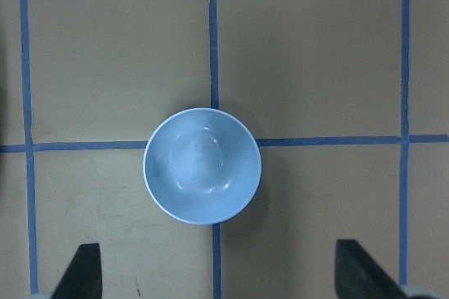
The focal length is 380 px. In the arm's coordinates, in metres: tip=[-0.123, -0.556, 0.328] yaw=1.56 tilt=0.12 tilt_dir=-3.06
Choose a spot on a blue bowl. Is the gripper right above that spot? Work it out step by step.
Blue bowl: at (202, 158)
Spot straight below the gripper: (200, 158)
Error right in the image ~ 0.002 m
Error up in the image ~ 0.001 m
Image right, in the arm's axes = (cos(yaw), sin(yaw)) = (cos(1.56), sin(1.56)) = (0.011, 1.000)
Image up, in the arm's axes = (-sin(yaw), cos(yaw)) = (-1.000, 0.011)
Move = error right * image right + error up * image up = 0.002 * (0.011, 1.000) + 0.001 * (-1.000, 0.011) = (-0.001, 0.002) m
Goal = tip + move = (-0.123, -0.556) + (-0.001, 0.002) = (-0.124, -0.554) m
Length of the move = sqrt((-0.001)**2 + 0.002**2) = 0.002 m
Lined up (within 0.02 m)? 0.002 < 0.02, so yes
